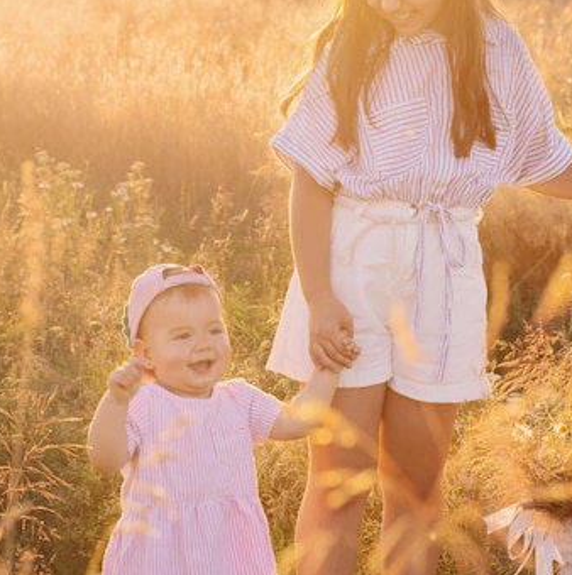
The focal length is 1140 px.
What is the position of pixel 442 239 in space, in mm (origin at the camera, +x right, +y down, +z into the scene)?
(352, -108, 2581)

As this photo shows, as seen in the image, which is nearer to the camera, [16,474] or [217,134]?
[16,474]

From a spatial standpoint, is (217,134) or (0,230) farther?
(217,134)

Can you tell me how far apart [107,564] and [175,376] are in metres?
0.50

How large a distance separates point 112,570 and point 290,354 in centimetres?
67

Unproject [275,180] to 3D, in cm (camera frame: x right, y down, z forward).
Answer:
(-6, -63, 669)

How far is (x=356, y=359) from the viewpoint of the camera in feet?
8.52

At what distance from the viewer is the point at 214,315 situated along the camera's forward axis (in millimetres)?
2629

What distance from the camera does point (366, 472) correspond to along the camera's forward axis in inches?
108

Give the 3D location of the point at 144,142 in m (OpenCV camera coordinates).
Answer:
(-0.93, -0.95, 7.57)

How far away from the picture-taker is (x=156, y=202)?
672 centimetres

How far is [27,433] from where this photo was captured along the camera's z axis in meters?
3.92

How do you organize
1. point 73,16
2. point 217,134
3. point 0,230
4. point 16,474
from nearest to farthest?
point 16,474
point 0,230
point 217,134
point 73,16

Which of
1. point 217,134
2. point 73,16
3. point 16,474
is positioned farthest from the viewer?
point 73,16

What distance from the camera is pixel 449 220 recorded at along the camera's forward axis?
2608 mm

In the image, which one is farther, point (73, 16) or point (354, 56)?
point (73, 16)

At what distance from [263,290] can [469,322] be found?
267cm

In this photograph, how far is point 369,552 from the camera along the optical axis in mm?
3469

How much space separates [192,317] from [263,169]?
153 inches

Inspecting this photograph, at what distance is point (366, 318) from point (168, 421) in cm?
52

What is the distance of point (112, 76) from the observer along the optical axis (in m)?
8.45

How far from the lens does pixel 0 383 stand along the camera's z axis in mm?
4337

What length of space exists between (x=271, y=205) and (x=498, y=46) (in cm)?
362
